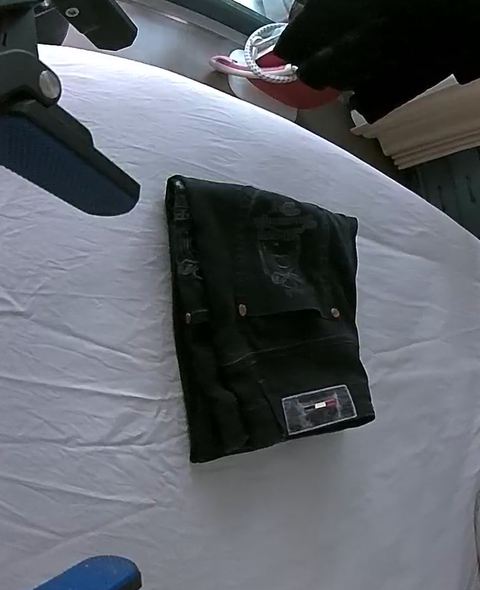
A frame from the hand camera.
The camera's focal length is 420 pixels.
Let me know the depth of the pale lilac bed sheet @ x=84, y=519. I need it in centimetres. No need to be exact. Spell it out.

twenty-nine centimetres

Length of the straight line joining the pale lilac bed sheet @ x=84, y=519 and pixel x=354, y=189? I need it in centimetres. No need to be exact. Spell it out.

fifty-seven centimetres

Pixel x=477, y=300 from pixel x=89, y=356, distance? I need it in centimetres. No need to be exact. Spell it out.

one hundred centimetres

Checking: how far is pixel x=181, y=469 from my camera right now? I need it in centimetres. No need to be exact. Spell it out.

thirty-six centimetres

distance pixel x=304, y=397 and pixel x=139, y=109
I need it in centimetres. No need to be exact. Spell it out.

thirty-four centimetres

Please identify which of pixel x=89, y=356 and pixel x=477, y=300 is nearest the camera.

pixel x=89, y=356

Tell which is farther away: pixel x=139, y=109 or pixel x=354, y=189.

pixel x=354, y=189

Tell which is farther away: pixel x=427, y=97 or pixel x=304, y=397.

pixel x=427, y=97

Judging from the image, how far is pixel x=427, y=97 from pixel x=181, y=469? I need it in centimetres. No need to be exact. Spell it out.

one hundred seventy-one centimetres

